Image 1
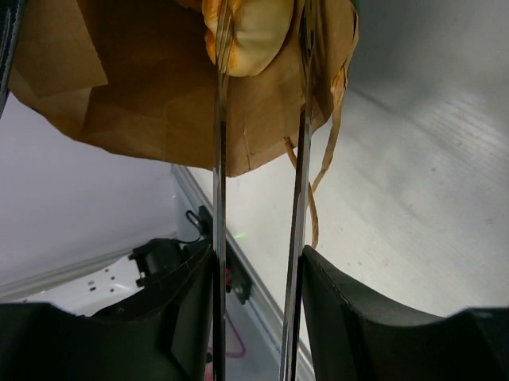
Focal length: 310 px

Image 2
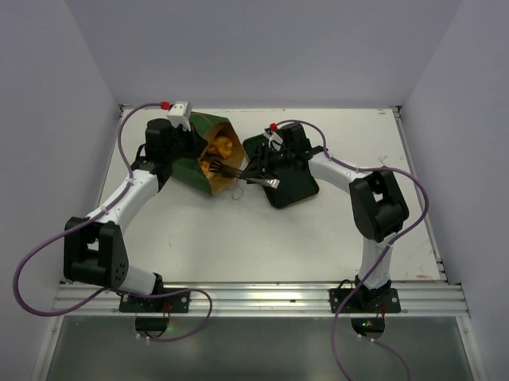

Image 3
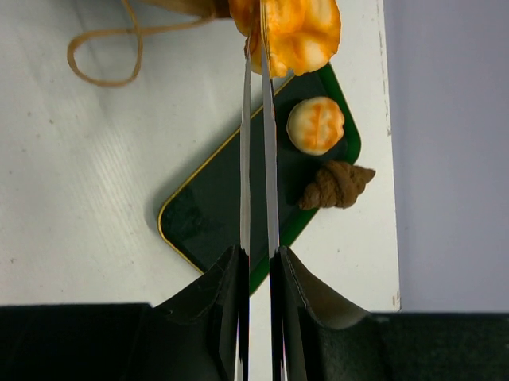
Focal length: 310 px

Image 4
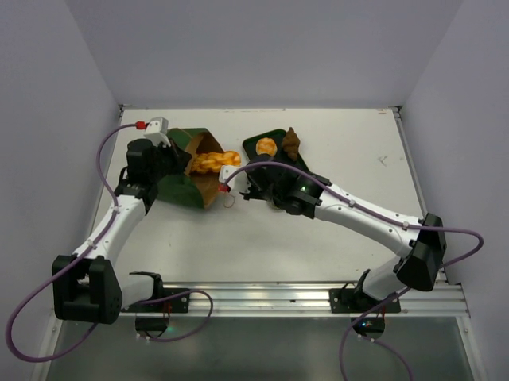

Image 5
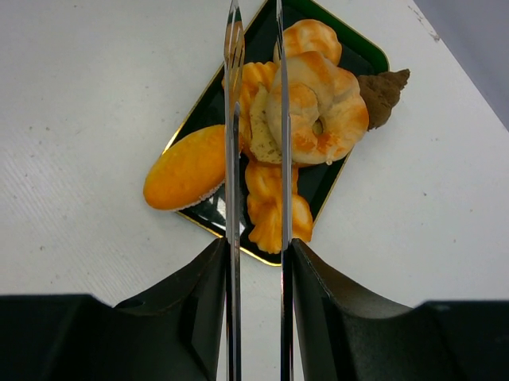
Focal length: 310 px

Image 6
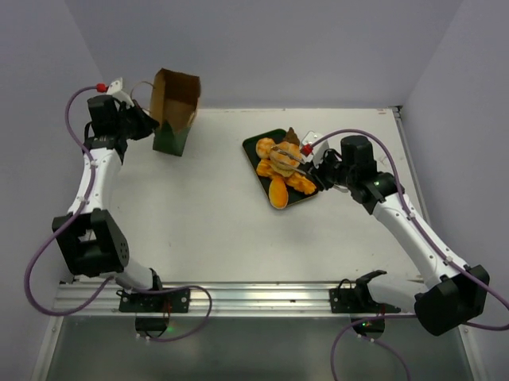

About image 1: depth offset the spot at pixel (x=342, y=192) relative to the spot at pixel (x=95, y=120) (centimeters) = 7
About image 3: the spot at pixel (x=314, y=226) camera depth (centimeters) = 50
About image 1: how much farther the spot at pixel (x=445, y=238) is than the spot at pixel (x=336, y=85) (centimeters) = 7
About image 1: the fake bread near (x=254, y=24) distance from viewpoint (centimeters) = 18
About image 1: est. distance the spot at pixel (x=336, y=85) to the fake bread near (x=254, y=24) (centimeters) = 8
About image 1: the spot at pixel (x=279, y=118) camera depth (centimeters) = 20
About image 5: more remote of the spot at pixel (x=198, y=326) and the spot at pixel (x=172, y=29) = spot at pixel (x=172, y=29)
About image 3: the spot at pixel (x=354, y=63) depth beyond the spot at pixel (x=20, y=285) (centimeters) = 22
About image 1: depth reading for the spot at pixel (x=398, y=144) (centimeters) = 21
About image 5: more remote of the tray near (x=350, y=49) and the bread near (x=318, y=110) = tray
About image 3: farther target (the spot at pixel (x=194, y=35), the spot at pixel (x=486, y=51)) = spot at pixel (x=486, y=51)
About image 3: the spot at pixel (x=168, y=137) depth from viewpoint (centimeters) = 33
